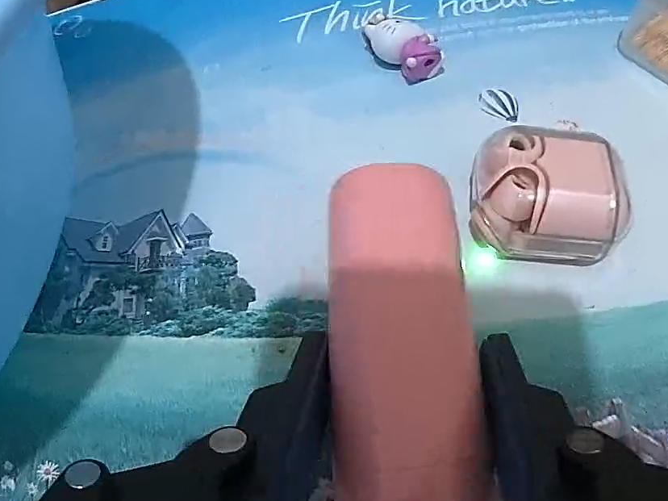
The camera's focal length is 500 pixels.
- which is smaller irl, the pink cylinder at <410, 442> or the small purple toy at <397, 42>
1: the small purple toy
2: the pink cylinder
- 1
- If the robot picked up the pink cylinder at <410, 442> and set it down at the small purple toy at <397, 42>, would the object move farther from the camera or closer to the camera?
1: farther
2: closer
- 1
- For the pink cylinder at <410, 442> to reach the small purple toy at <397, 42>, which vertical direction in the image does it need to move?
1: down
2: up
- 2
